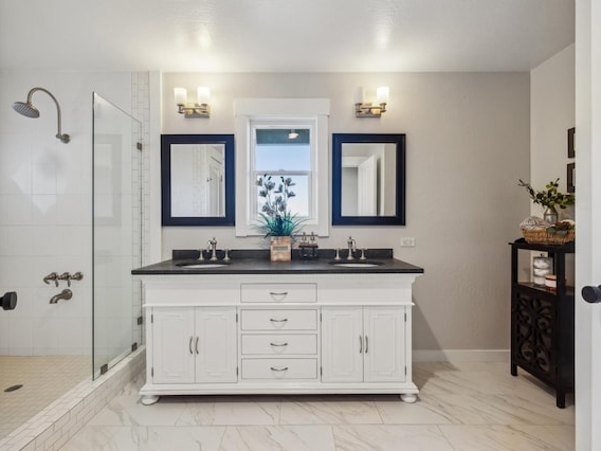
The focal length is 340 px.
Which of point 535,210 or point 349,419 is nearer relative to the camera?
point 349,419

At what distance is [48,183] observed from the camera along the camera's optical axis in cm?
271

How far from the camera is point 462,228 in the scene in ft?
9.10

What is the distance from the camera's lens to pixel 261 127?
2873 millimetres

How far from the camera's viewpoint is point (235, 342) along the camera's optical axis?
84.2 inches

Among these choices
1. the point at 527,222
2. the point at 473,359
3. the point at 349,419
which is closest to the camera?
the point at 349,419

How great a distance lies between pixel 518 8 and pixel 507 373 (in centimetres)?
251

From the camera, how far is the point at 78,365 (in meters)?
2.52

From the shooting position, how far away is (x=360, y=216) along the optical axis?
110 inches

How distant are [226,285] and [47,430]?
1.11 m

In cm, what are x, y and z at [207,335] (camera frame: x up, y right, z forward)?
(-69, -58, 214)

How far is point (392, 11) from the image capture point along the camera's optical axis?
2.01 meters

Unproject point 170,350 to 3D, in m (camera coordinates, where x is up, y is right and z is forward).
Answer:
(-0.79, -0.82, 2.15)

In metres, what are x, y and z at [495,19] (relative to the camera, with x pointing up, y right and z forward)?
(1.29, 1.23, 2.08)

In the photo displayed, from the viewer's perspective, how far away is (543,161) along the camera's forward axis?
2.63 meters

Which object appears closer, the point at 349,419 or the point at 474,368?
the point at 349,419

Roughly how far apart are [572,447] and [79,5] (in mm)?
3648

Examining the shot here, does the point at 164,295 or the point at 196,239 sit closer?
the point at 164,295

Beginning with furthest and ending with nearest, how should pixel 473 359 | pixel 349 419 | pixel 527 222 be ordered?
pixel 473 359 → pixel 527 222 → pixel 349 419

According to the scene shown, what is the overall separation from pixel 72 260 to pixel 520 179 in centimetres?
370

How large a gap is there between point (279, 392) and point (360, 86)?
7.83 ft

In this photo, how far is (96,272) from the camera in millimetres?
2252

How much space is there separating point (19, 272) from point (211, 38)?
7.69 feet
